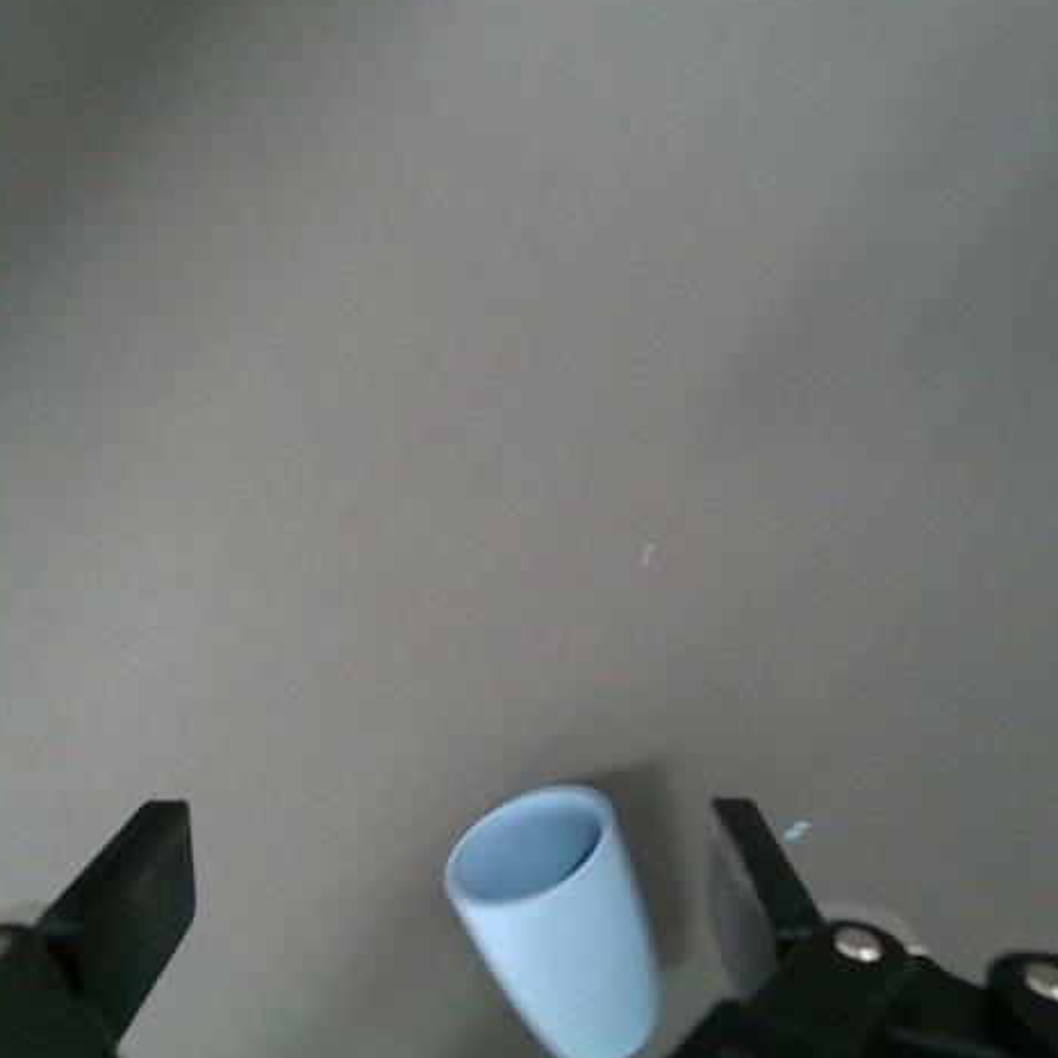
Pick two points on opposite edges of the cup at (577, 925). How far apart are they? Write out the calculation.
Physical span ≈ 7.3 cm
Opposite edges: (484, 959), (642, 903)
Span in the image = sqrt((642 - 484)^2 + (959 - 903)^2) = 168 px
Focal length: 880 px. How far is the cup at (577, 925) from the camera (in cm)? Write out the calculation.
Depth = focal length * physical span / span in the image = 880 * 7.3 / 168 = 38.2 cm
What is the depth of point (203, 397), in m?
0.407
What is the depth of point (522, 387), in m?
0.398
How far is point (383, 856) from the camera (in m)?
0.442
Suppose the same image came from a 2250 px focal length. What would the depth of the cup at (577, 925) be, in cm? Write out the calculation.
Depth = focal length * physical span / span in the image = 2250 * 7.3 / 168 = 97.8 cm
